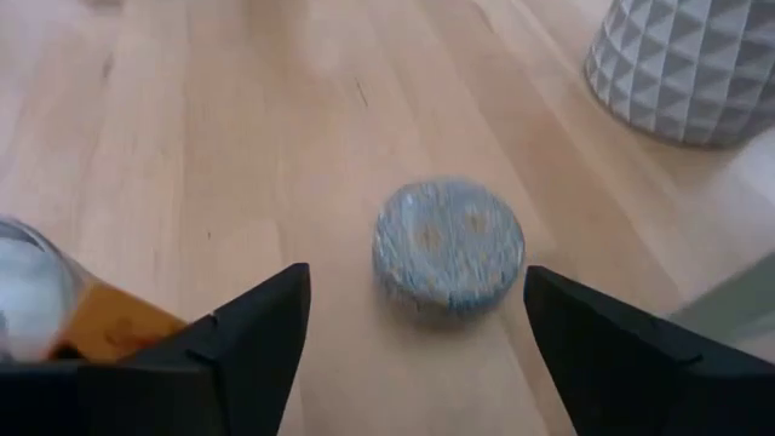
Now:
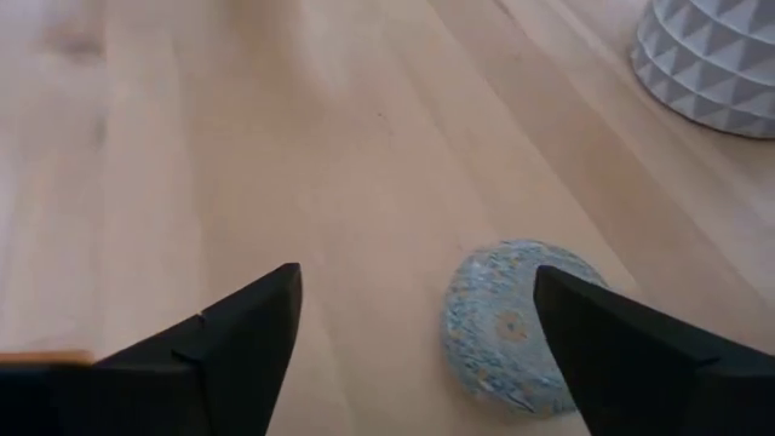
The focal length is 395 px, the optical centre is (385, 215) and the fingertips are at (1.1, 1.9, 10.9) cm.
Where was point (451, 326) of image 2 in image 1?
[379, 237]
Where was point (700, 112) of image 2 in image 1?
[634, 115]
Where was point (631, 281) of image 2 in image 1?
[550, 240]
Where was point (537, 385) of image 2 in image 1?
[437, 280]
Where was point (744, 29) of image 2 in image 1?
[665, 41]
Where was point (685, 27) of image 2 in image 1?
[624, 38]
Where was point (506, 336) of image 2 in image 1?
[421, 243]
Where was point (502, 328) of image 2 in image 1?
[419, 237]
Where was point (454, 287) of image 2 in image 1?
[386, 207]
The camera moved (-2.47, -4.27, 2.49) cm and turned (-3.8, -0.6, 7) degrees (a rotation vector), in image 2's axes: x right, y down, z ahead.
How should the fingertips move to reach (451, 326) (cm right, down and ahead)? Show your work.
In image 1: (379, 237)
Lens distortion: small
Corrected for the turn = (379, 237) rotated by (3.8, 0.6, -7) degrees = (384, 211)
Parallax in y = 211 - 326 = -115 px
Pixels from centre = 211 - 215 = -4 px
Depth = (focal length * move down - pixels from centre * move ahead) / parallax = (395 * (-4.27) - (-4) * 2.49) / (-115) = (-1686.65 - (-9.96)) / (-115) = -1676.69 / (-115) = 14.6 cm
Right of the camera = (x - centre x) * depth / focal length = (451 - 385) * 14.6 / 395 = 2.4 cm
Down from the camera = (y - centre y) * depth / focal length = (326 - 215) * 14.6 / 395 = 4.1 cm
From the fingertips = (right, down, depth) - fingertips = (2.4, 4.1, 14.6) - (1.1, 1.9, 10.9) = (1.3, 2.2, 3.7) cm
Between the fingers? no
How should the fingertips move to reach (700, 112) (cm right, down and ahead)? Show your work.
In image 1: (634, 115)
Lens distortion: small
Corrected for the turn = (634, 115) rotated by (3.8, 0.6, -7) degrees = (629, 55)
Parallax in x = 629 - 700 = -71 px
Pixels from centre = 629 - 385 = 244 px
Depth = (focal length * move right - pixels from centre * move ahead) / parallax = (395 * (-2.47) - 244 * 2.49) / (-71) = (-975.65 - 607.56) / (-71) = -1583.21 / (-71) = 22.3 cm
Right of the camera ~ 18.0 cm
Down from the camera ~ -5.9 cm
From the fingertips = (right, down, depth) - fingertips = (18.0, -5.9, 22.3) - (1.1, 1.9, 10.9) = (16.9, -7.8, 11.4) cm
Between the fingers? no
